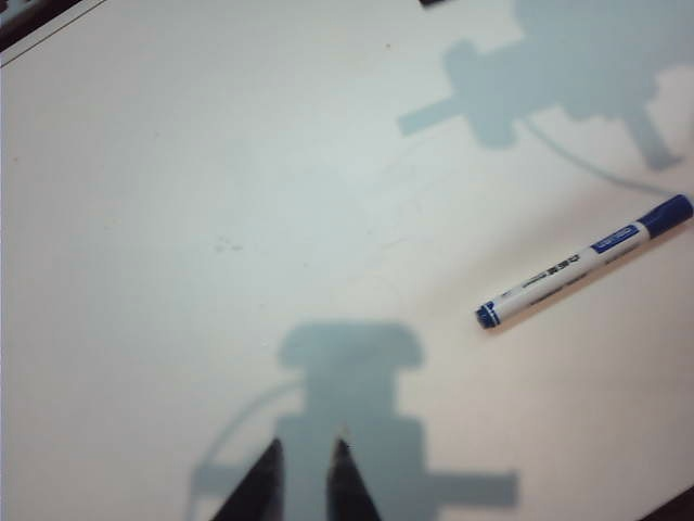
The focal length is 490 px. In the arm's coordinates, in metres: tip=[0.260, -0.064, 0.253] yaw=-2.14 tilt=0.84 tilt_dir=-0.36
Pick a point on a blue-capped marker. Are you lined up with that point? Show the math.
Blue-capped marker: at (673, 212)
Where the gripper would land if lowered straight down: (421, 434)
Error right in the picture ≈ 0.157 m
Error up in the picture ≈ 0.133 m
Picture right, in the arm's axes = (cos(yaw), sin(yaw)) = (cos(-2.14), sin(-2.14)) = (-0.539, -0.842)
Picture up, in the arm's axes = (-sin(yaw), cos(yaw)) = (0.842, -0.539)
Move = error right × picture right + error up × picture up = 0.157 × (-0.539, -0.842) + 0.133 × (0.842, -0.539) = (0.027, -0.204) m
New position = tip + move = (0.260, -0.064) + (0.027, -0.204) = (0.287, -0.268) m
Length of the move = √(0.027² + (-0.204)²) = 0.206 m
Lined up (within 0.02 m)? 0.206 ≥ 0.02, so no
